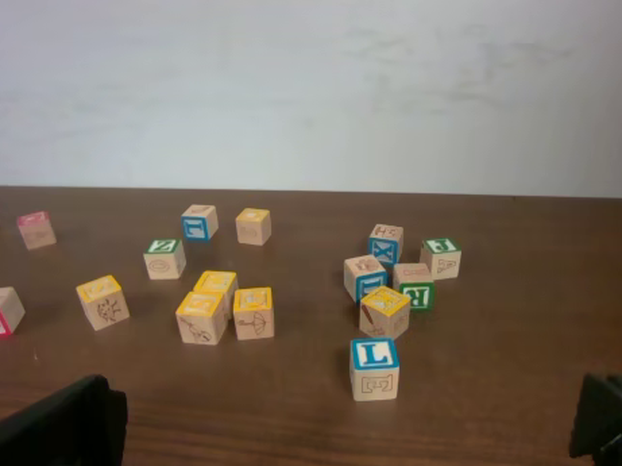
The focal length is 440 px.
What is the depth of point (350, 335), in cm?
36.8
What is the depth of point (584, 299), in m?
0.407
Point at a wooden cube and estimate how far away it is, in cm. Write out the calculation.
Position in the image: (103, 297)
Opposite edges: (95, 279), (111, 324)
Apparent size = sqrt((111 - 95)**2 + (324 - 279)**2) = 48 px
Physical size ~ 4.2 cm
Depth = focal length * physical size / apparent size = 440 * 4.2 / 48 = 38.5 cm
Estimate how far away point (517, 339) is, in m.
0.360
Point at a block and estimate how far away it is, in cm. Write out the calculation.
Position in the image: (375, 366)
Opposite edges: (374, 338), (374, 400)
Apparent size = 400 - 338 = 62 px
Physical size ~ 4.3 cm
Depth = focal length * physical size / apparent size = 440 * 4.3 / 62 = 30.5 cm
